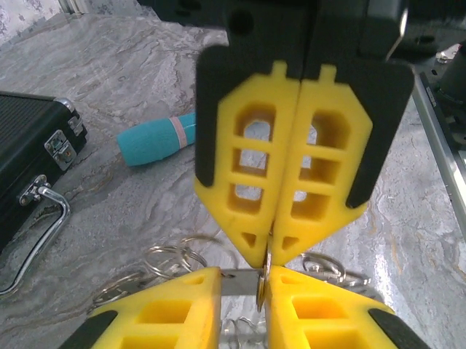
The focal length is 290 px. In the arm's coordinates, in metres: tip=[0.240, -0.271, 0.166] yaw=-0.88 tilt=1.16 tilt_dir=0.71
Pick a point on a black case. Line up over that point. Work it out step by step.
Black case: at (42, 130)
Going straight down, the gripper lands at: (241, 286)
Gap right in the image ~ -0.202 m
Gap up in the image ~ 0.185 m
Image right, in the arm's axes = (cos(yaw), sin(yaw)) = (cos(-0.88), sin(-0.88)) = (0.637, -0.771)
Image up, in the arm's axes = (-sin(yaw), cos(yaw)) = (0.771, 0.637)
Move = gap right * image right + gap up * image up = -0.202 * (0.637, -0.771) + 0.185 * (0.771, 0.637) = (0.014, 0.274) m
Target = tip + move = (0.240, -0.271) + (0.014, 0.274) = (0.254, 0.003) m
Length of the move = sqrt(0.014**2 + 0.274**2) = 0.274 m
Lined up already (within 0.02 m)? 0.274 >= 0.02, so no
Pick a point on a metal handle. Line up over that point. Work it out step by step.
Metal handle: at (34, 192)
Going straight down, the gripper lands at: (241, 286)
Gap right in the image ~ -0.204 m
Gap up in the image ~ 0.131 m
Image right, in the arm's axes = (cos(yaw), sin(yaw)) = (cos(-0.88), sin(-0.88)) = (0.637, -0.771)
Image up, in the arm's axes = (-sin(yaw), cos(yaw)) = (0.771, 0.637)
Move = gap right * image right + gap up * image up = -0.204 * (0.637, -0.771) + 0.131 * (0.771, 0.637) = (-0.029, 0.241) m
Target = tip + move = (0.240, -0.271) + (-0.029, 0.241) = (0.211, -0.030) m
Length of the move = sqrt((-0.029)**2 + 0.241**2) = 0.243 m
Lined up already (within 0.02 m)? 0.243 >= 0.02, so no
